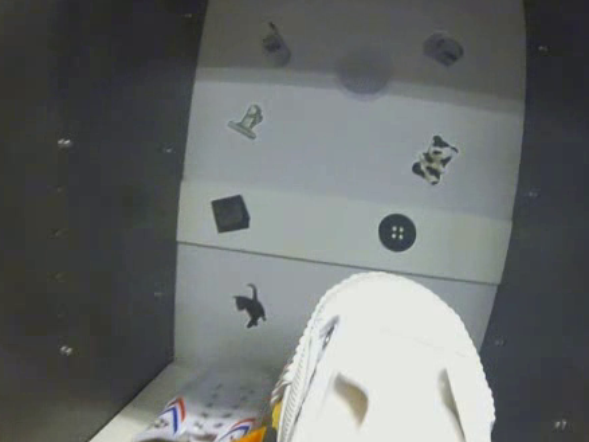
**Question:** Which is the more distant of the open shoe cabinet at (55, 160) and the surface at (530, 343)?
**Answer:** the surface at (530, 343)

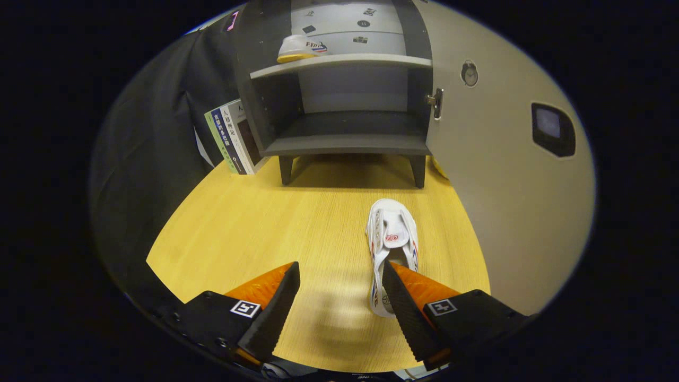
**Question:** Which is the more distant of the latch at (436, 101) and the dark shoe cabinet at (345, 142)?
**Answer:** the dark shoe cabinet

